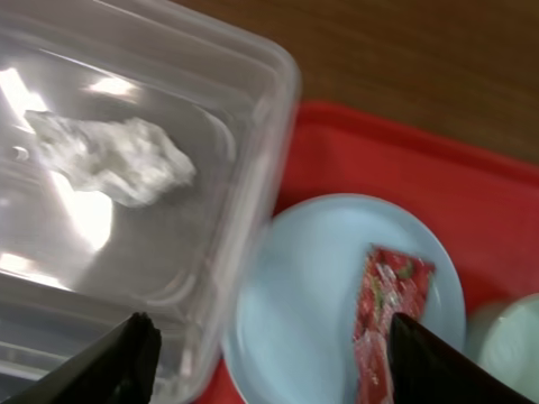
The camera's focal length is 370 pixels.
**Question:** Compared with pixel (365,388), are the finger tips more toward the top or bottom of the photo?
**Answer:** The finger tips are nearer the top of the photo than pixel (365,388).

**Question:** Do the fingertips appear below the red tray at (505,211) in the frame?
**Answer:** Yes.

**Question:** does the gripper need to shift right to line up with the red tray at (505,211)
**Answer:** Yes.

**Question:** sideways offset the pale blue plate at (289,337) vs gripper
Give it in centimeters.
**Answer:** It's 1.3 cm right.

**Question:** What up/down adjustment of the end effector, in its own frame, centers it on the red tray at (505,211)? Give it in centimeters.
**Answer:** It's 7.3 cm down in the gripper's frame.

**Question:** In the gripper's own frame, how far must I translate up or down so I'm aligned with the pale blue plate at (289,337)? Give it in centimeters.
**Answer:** Shift 14.3 cm down.

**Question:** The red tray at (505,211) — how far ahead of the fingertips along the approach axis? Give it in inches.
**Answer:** Looks like 8.3 in.

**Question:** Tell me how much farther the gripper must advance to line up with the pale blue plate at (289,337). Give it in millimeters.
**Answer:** I'd say 134 mm.

